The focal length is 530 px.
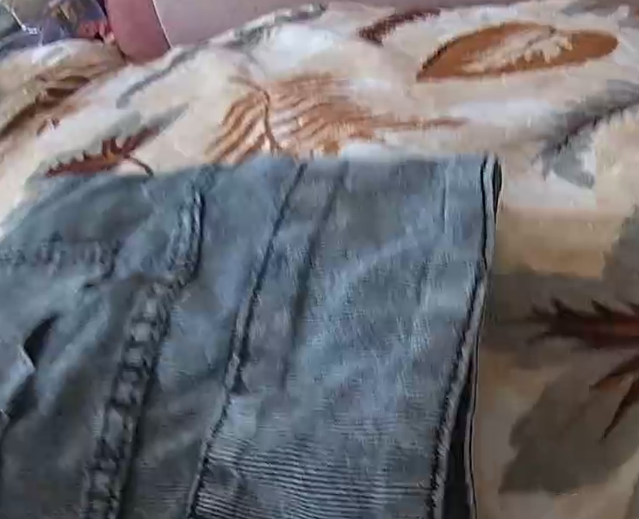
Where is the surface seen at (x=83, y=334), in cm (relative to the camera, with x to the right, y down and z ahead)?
(-7.9, 2.0, 16.3)

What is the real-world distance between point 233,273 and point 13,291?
108mm

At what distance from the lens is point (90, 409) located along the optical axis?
14.7cm

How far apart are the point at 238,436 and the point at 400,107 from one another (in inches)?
8.69

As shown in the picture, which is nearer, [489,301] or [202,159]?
[489,301]

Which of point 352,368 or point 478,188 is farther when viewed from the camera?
point 478,188

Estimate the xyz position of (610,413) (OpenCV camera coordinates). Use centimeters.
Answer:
(9.4, 4.6, 14.8)

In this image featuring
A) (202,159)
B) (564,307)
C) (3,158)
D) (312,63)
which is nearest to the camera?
(564,307)

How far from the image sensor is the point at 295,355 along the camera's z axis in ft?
0.477

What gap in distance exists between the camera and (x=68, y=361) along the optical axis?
0.515 ft

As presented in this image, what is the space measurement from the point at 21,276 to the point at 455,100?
24.6 centimetres

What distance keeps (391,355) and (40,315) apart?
5.22 inches

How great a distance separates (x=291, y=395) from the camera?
0.453 ft

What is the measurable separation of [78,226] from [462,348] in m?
0.175

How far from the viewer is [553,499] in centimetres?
13.4

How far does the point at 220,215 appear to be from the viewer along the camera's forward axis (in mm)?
189

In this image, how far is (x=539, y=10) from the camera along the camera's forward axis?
42.2 cm

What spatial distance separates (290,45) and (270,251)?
1.043 ft

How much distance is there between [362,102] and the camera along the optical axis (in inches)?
12.18

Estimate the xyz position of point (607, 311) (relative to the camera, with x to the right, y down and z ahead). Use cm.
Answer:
(10.7, 1.5, 17.8)

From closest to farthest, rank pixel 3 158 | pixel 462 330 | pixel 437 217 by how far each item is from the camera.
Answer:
1. pixel 462 330
2. pixel 437 217
3. pixel 3 158

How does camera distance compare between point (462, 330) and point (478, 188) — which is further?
point (478, 188)

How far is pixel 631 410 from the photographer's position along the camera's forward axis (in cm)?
14.7
